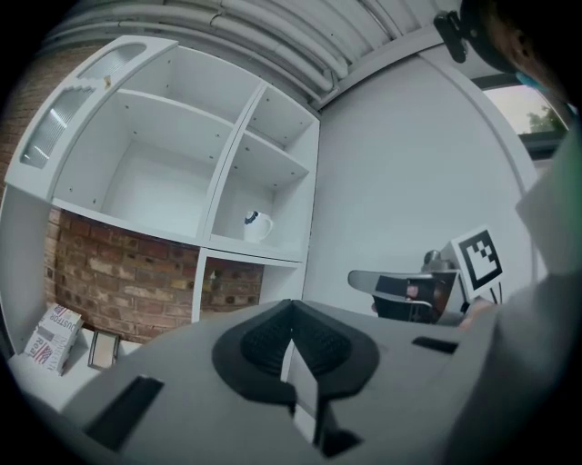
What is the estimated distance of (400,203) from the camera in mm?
506

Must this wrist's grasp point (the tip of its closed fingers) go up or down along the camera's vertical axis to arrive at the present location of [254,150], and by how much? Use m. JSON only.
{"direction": "up", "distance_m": 0.318}

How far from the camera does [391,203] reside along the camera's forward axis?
1.767 ft

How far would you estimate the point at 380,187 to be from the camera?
59.1cm

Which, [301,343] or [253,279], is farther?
[253,279]

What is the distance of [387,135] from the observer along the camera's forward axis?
577 mm

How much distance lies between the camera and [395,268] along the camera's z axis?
47.9cm

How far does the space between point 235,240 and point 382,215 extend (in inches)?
24.29

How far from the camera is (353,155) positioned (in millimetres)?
749

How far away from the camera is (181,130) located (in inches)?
11.57

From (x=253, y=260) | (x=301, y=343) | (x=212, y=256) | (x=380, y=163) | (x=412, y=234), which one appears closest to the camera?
(x=301, y=343)

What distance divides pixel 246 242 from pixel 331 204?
63.7 cm

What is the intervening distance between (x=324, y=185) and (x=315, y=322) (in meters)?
0.926

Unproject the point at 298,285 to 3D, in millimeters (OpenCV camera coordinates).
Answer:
(23, 165, 409)

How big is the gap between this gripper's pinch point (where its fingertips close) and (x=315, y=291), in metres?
0.730

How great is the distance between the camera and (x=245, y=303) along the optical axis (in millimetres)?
611

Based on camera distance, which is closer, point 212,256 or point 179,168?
point 212,256

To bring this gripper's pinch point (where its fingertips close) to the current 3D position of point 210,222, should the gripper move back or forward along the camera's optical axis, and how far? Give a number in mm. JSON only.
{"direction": "forward", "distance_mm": 163}

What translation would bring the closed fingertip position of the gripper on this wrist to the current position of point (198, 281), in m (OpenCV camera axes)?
(-0.206, 0.053, 0.143)

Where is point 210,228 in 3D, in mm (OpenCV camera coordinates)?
(-174, -9, 272)

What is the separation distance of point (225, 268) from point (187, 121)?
560mm

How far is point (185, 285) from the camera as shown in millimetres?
459

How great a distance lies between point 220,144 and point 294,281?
19.60 inches

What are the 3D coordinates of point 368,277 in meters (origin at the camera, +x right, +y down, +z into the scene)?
(0.094, 0.055, 0.150)

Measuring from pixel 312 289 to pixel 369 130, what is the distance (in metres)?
1.055

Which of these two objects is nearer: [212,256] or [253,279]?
[212,256]

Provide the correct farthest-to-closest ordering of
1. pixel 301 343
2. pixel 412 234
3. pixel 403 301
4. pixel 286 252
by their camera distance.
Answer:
pixel 412 234
pixel 286 252
pixel 403 301
pixel 301 343
